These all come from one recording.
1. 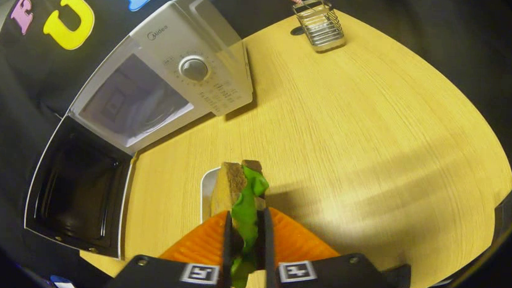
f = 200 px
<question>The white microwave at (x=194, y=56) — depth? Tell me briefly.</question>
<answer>25.8 centimetres, roughly.</answer>
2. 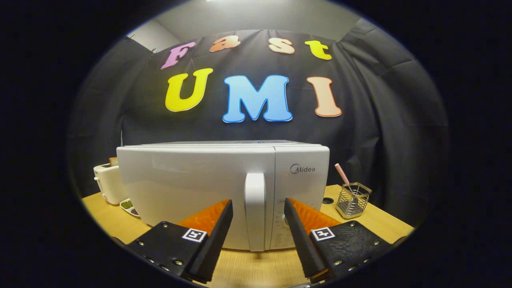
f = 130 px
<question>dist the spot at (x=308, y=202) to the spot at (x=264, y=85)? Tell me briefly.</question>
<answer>About 67.1 centimetres apart.</answer>
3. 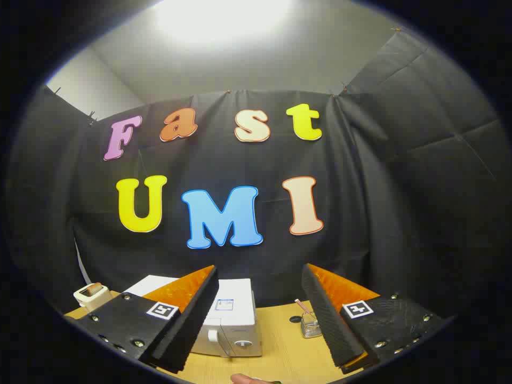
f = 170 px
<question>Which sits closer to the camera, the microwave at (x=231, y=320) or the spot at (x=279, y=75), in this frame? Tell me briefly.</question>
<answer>The microwave at (x=231, y=320), it seems.</answer>
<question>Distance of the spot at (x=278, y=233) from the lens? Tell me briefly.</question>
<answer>Somewhere near 77.5 centimetres.</answer>
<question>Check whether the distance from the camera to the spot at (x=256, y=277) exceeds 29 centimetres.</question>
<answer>yes</answer>
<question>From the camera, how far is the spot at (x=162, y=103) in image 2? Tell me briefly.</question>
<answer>Looks like 61.1 centimetres.</answer>
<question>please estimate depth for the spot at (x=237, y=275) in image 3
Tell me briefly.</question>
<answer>Somewhere near 71.9 centimetres.</answer>
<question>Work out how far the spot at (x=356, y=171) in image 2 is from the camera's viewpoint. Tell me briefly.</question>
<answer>Somewhere near 60.2 centimetres.</answer>
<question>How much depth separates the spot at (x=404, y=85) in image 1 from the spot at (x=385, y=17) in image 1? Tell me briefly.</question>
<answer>26.1 centimetres behind.</answer>
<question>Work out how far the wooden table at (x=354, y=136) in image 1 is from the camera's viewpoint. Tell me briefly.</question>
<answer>24.7 centimetres.</answer>
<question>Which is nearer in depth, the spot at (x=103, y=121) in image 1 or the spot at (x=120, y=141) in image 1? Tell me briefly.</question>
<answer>The spot at (x=103, y=121) in image 1 is nearer.</answer>
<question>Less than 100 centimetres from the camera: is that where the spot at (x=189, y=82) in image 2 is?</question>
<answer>yes</answer>
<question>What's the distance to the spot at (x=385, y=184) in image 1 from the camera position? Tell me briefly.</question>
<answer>It's about 19.6 centimetres away.</answer>
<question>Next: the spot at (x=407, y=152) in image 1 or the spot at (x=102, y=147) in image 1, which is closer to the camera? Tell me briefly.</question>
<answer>The spot at (x=407, y=152) in image 1 is nearer.</answer>
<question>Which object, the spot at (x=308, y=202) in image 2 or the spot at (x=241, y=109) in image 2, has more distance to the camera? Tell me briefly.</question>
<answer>Farther: the spot at (x=241, y=109) in image 2</answer>
